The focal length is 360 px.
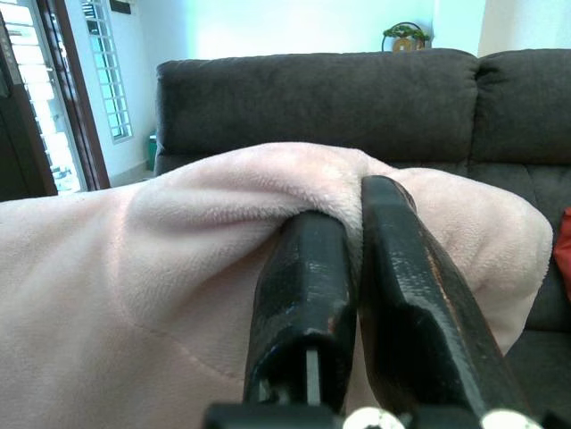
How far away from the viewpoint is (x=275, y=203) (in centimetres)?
7.3

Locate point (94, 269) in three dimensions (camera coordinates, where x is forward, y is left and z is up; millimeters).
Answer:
(97, 52, -16)

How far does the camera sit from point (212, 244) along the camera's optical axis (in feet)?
0.258

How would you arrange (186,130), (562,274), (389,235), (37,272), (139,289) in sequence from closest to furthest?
(389,235)
(139,289)
(37,272)
(562,274)
(186,130)

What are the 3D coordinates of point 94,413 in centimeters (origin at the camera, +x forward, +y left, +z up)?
(9.5, 5.1, -5.4)

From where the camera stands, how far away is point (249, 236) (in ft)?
0.247

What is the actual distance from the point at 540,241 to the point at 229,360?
8.2 centimetres

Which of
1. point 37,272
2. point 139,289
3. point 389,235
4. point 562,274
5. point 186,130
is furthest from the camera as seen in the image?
point 186,130

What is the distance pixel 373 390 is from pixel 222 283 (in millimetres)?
39

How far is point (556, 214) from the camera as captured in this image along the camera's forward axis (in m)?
0.669

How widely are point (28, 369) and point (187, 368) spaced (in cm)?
4.7

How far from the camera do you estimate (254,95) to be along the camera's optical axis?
74.0cm

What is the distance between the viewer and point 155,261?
8.5 cm

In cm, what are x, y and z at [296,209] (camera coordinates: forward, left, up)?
(7.1, -0.2, 0.0)

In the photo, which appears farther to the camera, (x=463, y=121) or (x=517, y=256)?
(x=463, y=121)

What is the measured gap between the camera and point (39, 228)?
115mm

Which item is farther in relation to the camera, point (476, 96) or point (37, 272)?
point (476, 96)

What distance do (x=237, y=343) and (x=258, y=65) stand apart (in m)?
0.745

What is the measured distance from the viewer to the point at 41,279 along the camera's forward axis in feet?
0.345

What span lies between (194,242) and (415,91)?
705 mm

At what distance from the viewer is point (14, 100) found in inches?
43.83

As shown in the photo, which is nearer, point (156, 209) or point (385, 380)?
point (385, 380)
